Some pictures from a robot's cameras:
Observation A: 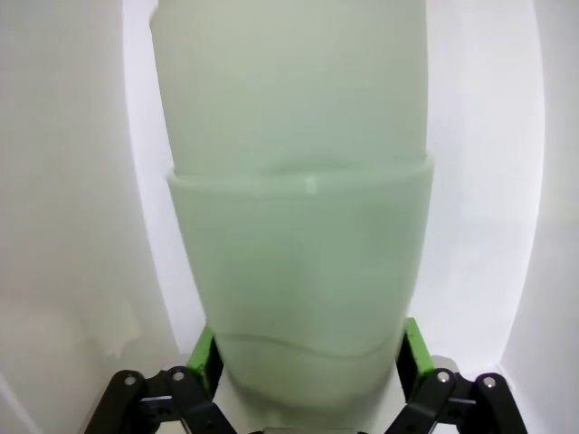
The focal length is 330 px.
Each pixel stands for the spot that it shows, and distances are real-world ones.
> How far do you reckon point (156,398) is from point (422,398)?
8.2 cm
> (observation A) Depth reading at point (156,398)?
8.7 cm
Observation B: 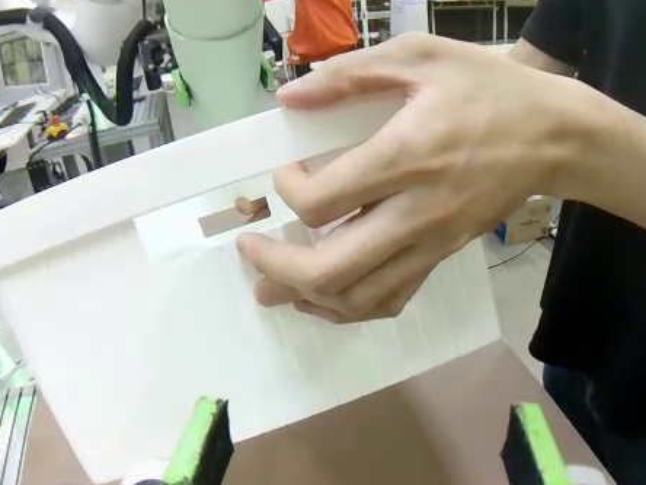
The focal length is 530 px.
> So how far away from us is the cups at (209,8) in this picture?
38.6 cm
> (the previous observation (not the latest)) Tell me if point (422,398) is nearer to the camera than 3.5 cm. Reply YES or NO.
NO
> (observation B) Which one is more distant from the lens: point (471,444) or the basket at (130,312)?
point (471,444)
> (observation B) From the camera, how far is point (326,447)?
51.3 cm
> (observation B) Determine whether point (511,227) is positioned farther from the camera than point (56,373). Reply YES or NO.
YES
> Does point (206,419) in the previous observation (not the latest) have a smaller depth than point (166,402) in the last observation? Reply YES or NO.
YES
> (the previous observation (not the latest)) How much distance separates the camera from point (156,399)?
8.7 cm
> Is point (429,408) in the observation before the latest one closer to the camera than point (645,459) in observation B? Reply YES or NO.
YES
